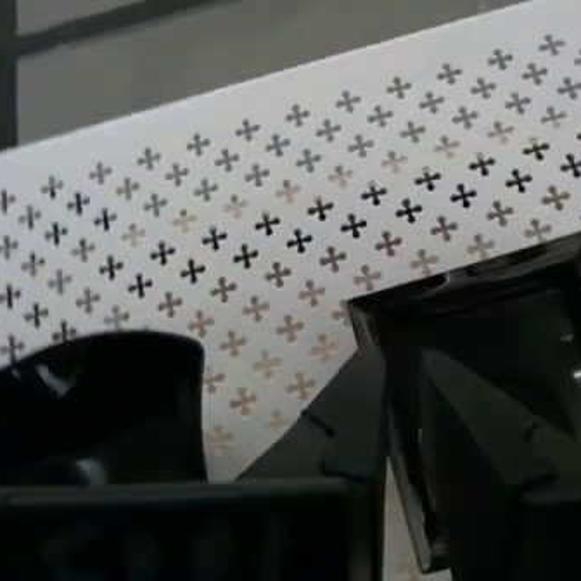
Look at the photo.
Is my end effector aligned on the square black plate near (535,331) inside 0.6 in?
No.
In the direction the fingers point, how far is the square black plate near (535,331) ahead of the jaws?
Approx. 2.8 cm.
